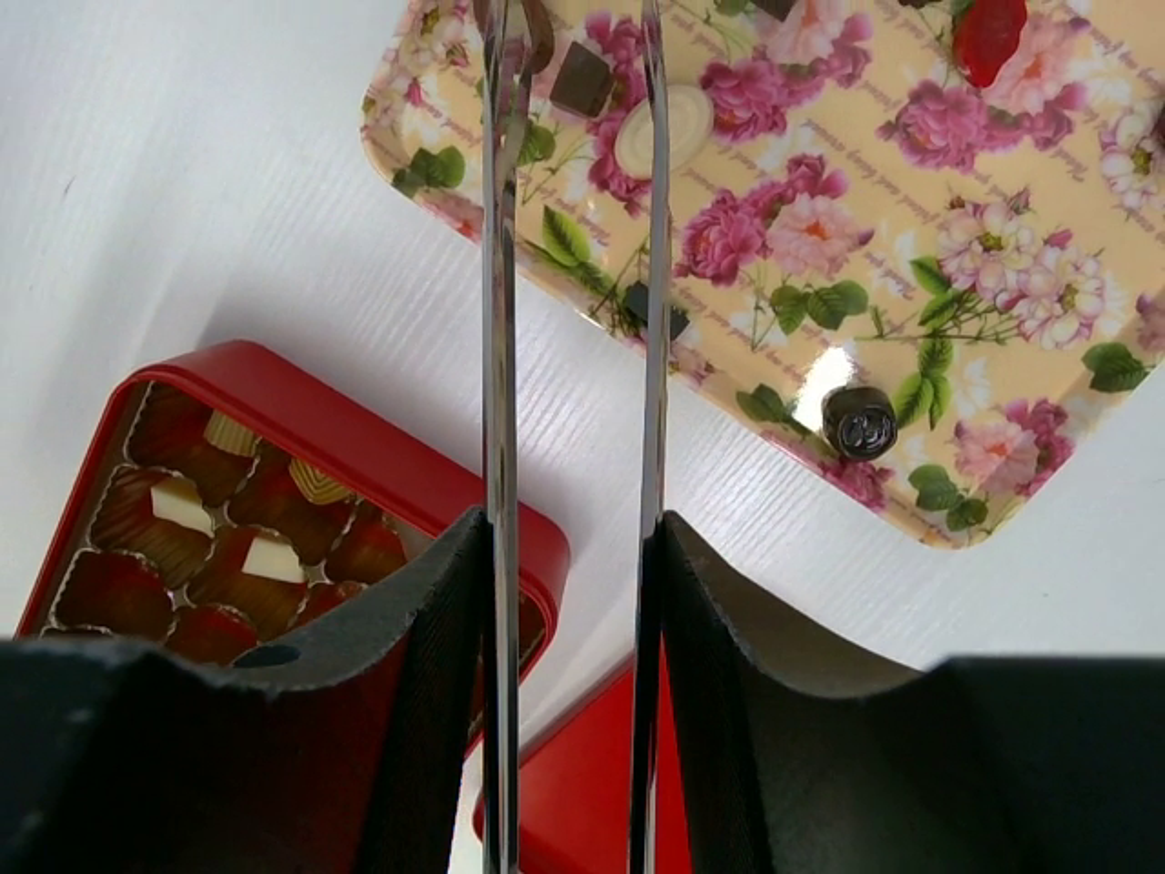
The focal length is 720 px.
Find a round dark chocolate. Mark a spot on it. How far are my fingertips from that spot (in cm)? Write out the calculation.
Where the fingertips would meet: pixel (571, 522), depth ≈ 14.9 cm
Round dark chocolate: pixel (860, 423), depth ≈ 27.4 cm
Ahead = object depth - fingertip depth = 27.4 - 14.9 = 12.5 cm
Right of the fingertips ≈ 10.9 cm
Down from the fingertips ≈ -2.3 cm
Total distance = √(ahead² + right² + down²) = √(12.5² + 10.9² + (-2.3)²) = 16.7 cm
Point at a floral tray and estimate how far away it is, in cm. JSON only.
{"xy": [923, 237], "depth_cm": 26.4}
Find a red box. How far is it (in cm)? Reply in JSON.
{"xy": [390, 477], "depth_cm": 26.7}
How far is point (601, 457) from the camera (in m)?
0.304
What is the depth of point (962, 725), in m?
0.034
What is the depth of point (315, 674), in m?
0.068
